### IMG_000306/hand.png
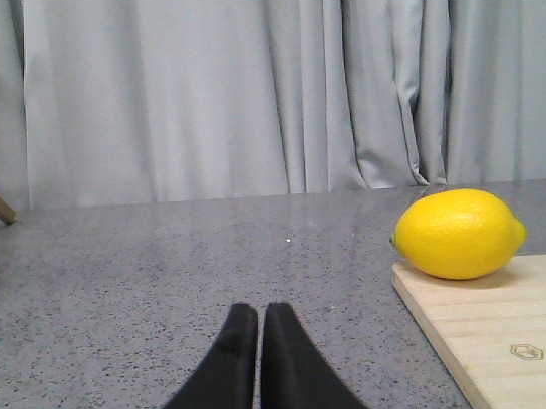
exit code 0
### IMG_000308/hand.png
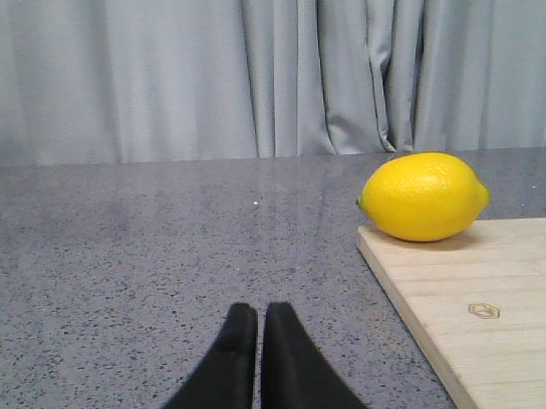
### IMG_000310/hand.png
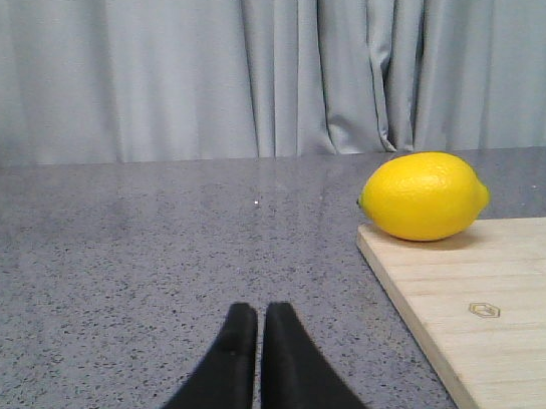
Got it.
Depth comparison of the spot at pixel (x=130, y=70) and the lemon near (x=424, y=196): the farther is the spot at pixel (x=130, y=70).
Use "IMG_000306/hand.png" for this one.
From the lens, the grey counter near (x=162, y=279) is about 17.8 inches away.
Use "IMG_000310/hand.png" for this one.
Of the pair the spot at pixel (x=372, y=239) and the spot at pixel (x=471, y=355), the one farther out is the spot at pixel (x=372, y=239).
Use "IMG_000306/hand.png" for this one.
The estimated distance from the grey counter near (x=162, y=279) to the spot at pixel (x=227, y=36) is 14.4 inches.
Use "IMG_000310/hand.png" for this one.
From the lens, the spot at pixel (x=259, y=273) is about 14.7 inches away.
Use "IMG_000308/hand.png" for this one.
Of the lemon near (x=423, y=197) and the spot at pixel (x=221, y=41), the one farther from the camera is the spot at pixel (x=221, y=41).
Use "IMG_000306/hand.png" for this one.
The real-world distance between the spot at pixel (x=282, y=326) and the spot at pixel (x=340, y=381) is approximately 0.8 inches.
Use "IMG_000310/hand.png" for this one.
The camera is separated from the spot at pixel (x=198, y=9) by 25.3 inches.
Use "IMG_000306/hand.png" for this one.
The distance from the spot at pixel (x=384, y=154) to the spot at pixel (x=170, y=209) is 12.5 inches.
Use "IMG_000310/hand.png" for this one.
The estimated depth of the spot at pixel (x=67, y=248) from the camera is 16.6 inches.
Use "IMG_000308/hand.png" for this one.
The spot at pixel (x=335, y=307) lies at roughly 12.9 inches from the camera.
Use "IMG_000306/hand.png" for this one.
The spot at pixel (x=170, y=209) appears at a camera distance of 26.9 inches.
